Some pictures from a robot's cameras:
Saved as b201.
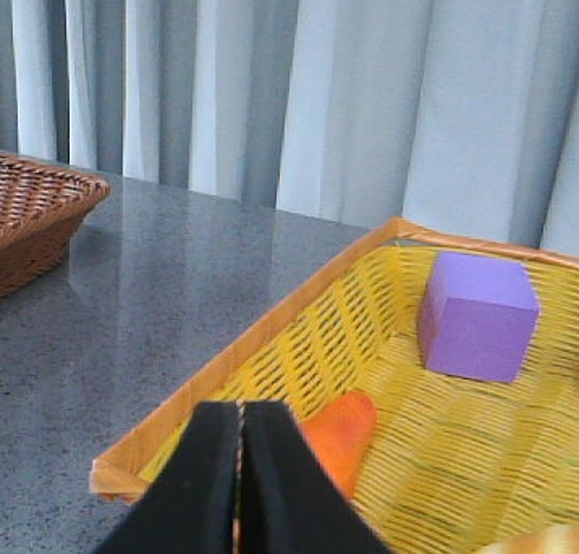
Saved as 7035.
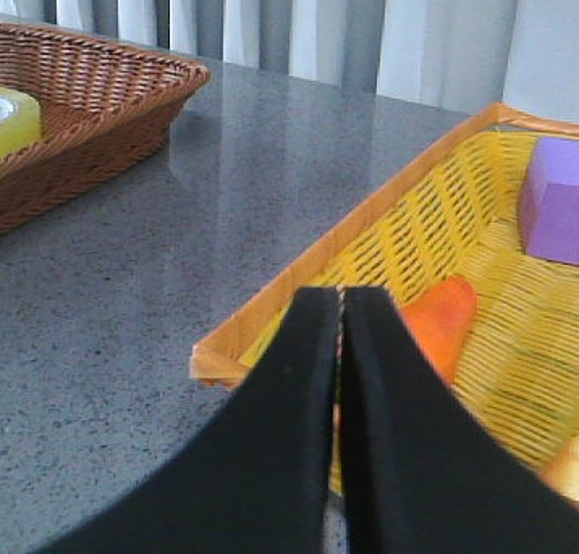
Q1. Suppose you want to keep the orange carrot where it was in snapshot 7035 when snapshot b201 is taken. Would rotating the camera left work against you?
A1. No.

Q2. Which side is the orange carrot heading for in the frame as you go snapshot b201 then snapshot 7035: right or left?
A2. Right.

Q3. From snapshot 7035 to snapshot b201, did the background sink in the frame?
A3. Yes.

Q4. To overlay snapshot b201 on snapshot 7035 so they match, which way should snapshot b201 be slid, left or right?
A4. Right.

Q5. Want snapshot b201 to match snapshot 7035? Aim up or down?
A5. Down.

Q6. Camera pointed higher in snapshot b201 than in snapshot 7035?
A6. Yes.

